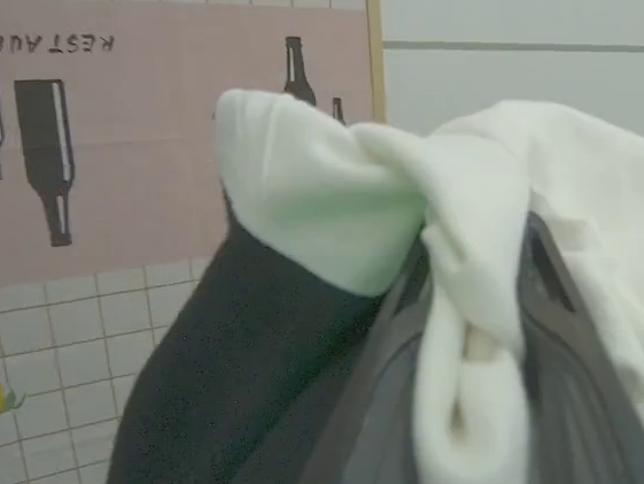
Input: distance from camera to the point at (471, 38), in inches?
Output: 33.9 inches
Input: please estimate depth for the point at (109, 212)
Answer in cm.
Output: 67.0 centimetres
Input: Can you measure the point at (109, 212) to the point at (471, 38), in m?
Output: 0.570 metres
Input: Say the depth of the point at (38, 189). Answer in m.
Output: 0.648 metres
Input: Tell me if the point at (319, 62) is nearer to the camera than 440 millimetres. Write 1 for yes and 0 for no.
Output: 0
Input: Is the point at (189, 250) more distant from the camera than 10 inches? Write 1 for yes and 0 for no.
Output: 1
